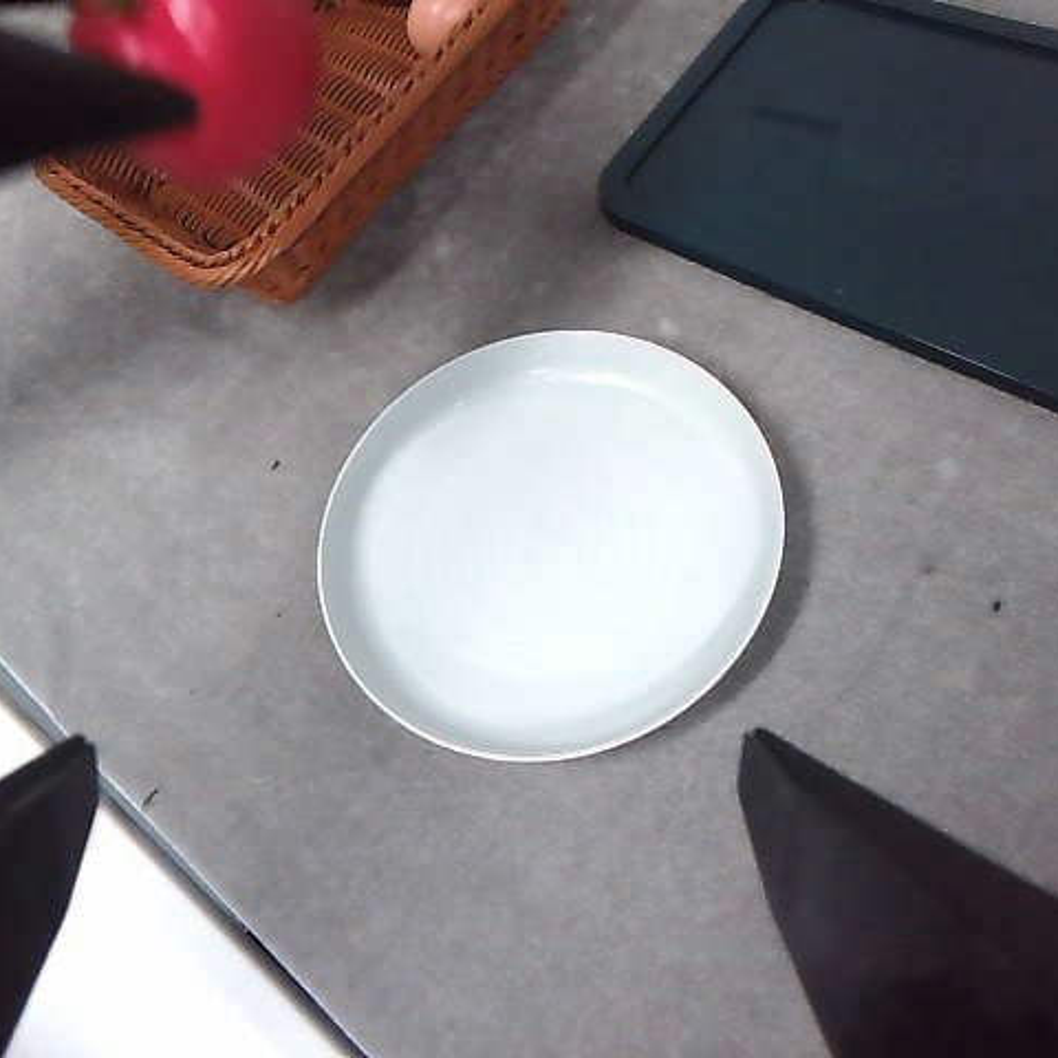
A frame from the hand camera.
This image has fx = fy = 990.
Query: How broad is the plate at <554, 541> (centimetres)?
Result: ~18.5 centimetres
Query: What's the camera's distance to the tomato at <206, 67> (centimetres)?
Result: ~29.1 centimetres
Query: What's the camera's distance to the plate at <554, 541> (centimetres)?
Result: ~40.3 centimetres
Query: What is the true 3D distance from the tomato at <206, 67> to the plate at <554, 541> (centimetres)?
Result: ~21.4 centimetres
